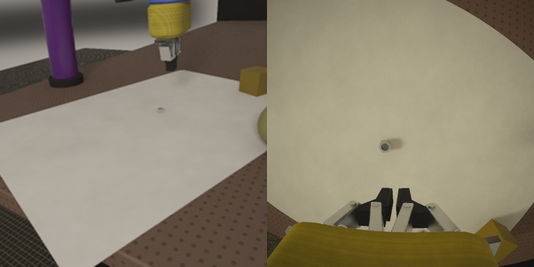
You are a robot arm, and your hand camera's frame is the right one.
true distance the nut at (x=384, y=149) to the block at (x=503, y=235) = 204 mm
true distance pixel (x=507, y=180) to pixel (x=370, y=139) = 189 mm
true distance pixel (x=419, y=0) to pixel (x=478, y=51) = 90 mm
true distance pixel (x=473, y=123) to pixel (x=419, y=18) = 134 mm
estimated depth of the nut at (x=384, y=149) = 195 mm
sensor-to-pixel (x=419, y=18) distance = 162 mm
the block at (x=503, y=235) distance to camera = 185 mm
